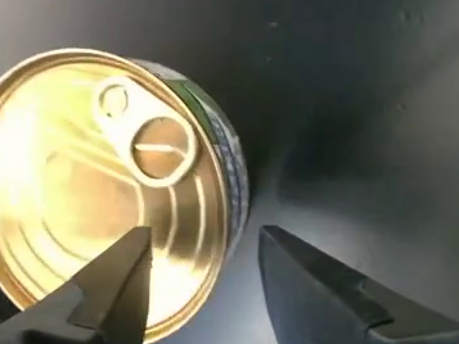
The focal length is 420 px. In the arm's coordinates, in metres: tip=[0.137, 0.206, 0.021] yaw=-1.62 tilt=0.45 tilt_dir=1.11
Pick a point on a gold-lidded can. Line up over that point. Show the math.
Gold-lidded can: pixel (95, 191)
Where the gripper would land: (211, 247)
Offset right in the picture ≈ -0.032 m
Offset up in the picture ≈ 0.013 m
Picture right, in the arm's axes = (cos(yaw), sin(yaw)) = (cos(-1.62), sin(-1.62)) = (-0.049, -0.999)
Picture up, in the arm's axes = (-sin(yaw), cos(yaw)) = (0.999, -0.049)
Move = offset right · picture right + offset up · picture up = -0.032 · (-0.049, -0.999) + 0.013 · (0.999, -0.049) = (0.015, 0.031) m
Goal = tip + move = (0.137, 0.206) + (0.015, 0.031) = (0.152, 0.237) m
Length of the move = √(0.015² + 0.031²) = 0.034 m
Lined up before the move (within 0.02 m)? 0.034 ≥ 0.02, so no
